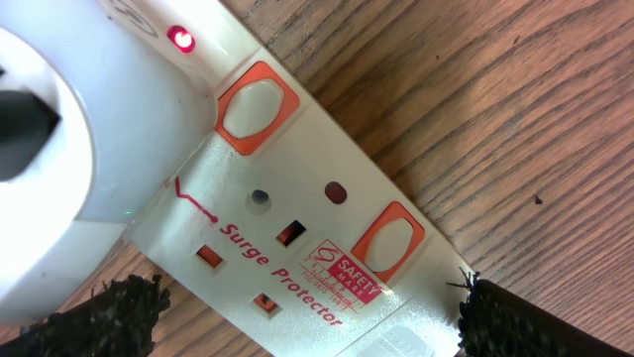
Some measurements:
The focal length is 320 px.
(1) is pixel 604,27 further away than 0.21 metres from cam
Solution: No.
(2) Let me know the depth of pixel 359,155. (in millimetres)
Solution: 90 millimetres.
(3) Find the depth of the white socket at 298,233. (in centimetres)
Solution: 9.0 centimetres.
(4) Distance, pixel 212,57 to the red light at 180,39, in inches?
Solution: 0.3 inches.
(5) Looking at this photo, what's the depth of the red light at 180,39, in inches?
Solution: 3.0 inches.
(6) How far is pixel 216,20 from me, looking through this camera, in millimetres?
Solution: 78 millimetres.
